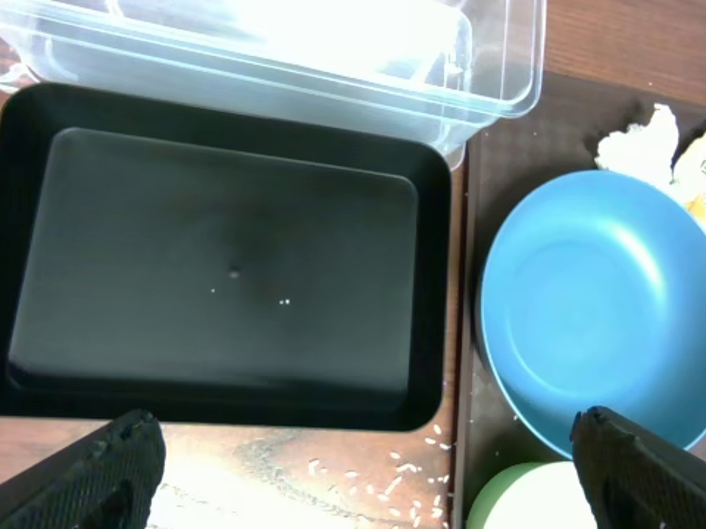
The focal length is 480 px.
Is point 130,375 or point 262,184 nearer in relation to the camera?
point 130,375

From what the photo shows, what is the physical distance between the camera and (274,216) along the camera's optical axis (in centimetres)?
32.8

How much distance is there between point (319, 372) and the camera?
31.7 centimetres

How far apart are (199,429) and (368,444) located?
0.11m

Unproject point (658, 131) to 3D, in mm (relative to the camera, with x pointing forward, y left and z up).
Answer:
(353, -231, 101)

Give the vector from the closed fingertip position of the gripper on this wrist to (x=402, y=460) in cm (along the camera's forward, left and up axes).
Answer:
(22.5, -3.2, -9.8)

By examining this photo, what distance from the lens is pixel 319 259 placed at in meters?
0.33

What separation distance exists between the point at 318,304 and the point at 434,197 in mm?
110

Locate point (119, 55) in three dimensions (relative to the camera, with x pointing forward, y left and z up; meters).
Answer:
(0.263, 0.127, 0.115)

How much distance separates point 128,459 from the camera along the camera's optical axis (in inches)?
3.27

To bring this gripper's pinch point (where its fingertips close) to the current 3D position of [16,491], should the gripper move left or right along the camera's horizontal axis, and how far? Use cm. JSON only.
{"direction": "left", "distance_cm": 4.5}

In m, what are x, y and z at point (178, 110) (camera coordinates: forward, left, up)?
(0.298, 0.108, 0.095)

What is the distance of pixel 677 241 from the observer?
1.152ft

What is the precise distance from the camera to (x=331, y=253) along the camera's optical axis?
13.05 inches

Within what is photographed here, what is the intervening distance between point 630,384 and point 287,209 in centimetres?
28.5

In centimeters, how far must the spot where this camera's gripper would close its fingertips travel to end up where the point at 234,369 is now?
22.8

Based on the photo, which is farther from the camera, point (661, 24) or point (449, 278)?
point (661, 24)

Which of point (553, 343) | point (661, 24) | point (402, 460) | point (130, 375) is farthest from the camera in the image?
point (661, 24)

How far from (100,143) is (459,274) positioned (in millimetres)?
258

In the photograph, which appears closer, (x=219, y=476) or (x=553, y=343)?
(x=219, y=476)

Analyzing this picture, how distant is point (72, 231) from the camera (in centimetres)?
30.1

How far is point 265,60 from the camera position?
0.25 m

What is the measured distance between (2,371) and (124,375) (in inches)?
2.59

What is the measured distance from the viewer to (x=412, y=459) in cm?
32.1

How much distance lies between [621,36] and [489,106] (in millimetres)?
254

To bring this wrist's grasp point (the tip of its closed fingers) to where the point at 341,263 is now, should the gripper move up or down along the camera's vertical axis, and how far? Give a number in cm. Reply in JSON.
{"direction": "up", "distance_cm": 3.4}

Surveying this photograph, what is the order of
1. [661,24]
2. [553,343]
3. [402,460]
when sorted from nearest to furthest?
1. [402,460]
2. [553,343]
3. [661,24]
